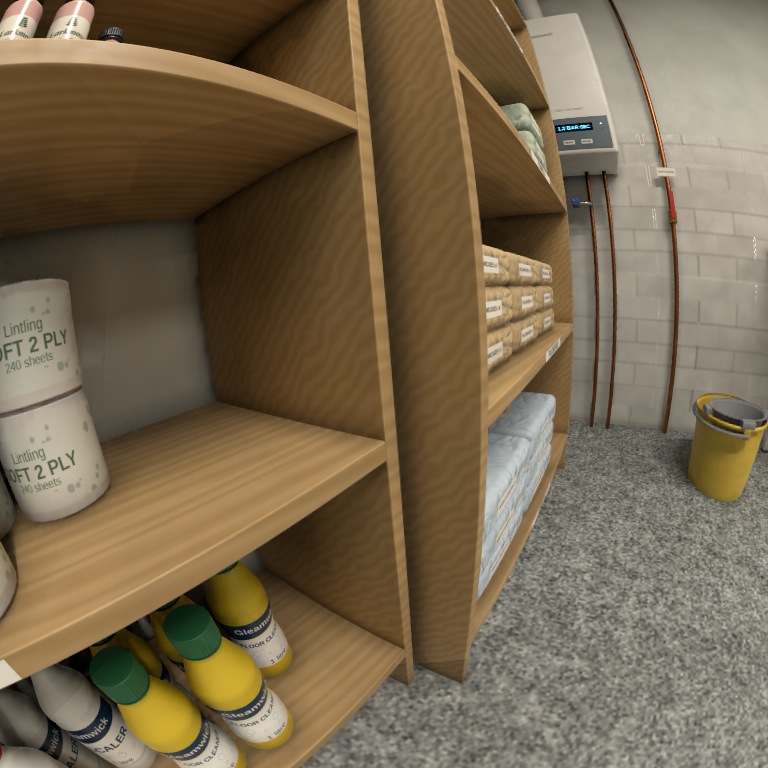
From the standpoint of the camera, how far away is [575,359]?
1492 millimetres

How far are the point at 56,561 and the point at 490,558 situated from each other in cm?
55.6

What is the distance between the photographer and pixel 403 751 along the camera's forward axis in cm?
34.2

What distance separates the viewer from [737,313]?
966 millimetres

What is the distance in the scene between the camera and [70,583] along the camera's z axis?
0.138 m

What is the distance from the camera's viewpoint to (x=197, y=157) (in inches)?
10.19

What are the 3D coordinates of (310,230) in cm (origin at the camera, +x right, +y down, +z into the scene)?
(-7.4, -15.5, 33.2)

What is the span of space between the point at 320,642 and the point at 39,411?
501 millimetres

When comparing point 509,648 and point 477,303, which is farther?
point 509,648

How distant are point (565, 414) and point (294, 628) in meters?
1.030

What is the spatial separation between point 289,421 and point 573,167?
1.485 m

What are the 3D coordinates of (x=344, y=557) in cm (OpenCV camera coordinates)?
(-5.4, 23.7, 44.5)

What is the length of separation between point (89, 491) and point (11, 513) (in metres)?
0.096

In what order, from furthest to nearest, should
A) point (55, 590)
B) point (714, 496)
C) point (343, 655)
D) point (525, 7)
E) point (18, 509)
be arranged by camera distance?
point (525, 7), point (714, 496), point (343, 655), point (18, 509), point (55, 590)

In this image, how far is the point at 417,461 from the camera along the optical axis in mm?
393

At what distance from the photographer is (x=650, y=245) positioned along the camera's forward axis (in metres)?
1.148

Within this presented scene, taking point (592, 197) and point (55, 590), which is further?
point (592, 197)

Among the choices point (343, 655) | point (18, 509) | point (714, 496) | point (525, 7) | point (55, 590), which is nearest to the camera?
point (55, 590)

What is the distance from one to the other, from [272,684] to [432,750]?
27.4 centimetres

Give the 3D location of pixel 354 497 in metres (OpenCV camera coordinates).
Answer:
(-0.034, 0.131, 0.396)

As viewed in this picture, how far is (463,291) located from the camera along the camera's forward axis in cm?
31.1

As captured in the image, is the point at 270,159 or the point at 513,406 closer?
the point at 270,159

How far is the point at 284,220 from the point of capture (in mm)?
350
